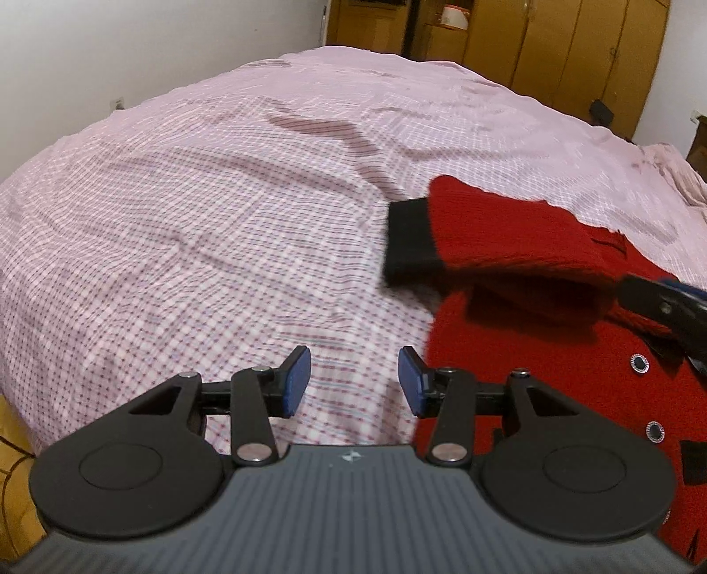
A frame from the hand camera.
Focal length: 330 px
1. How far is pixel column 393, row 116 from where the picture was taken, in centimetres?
Approximately 51.1cm.
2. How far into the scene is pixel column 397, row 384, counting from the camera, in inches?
Approximately 7.0in.
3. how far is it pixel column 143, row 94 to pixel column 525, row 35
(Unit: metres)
Approximately 2.639m.
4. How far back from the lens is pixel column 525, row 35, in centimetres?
Approximately 177.5cm.
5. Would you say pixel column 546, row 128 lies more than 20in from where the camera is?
Yes.
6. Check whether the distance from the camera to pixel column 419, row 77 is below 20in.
No.
